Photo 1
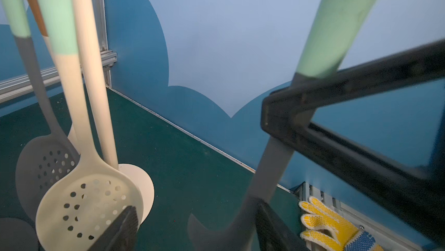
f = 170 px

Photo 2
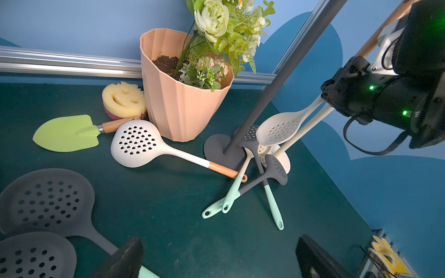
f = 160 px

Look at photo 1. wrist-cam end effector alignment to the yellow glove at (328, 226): 0.289 m right, 0.295 m down
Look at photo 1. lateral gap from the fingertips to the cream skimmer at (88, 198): 0.119 m left
